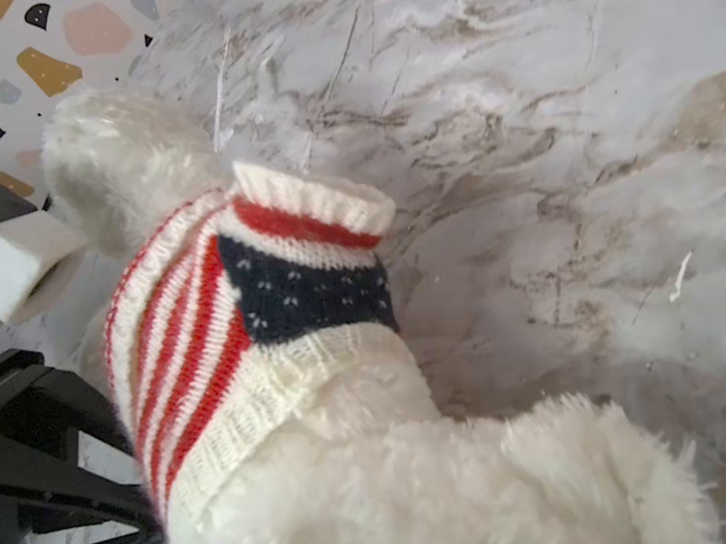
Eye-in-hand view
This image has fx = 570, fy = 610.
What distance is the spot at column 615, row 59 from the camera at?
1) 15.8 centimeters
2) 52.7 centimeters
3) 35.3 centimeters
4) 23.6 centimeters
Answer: 4
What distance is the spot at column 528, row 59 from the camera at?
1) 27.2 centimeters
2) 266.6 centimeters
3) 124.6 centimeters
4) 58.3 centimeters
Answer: 1
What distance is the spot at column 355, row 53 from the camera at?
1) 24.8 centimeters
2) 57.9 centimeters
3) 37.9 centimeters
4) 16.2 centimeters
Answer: 3
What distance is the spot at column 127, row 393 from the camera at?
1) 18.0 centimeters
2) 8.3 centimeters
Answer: 1
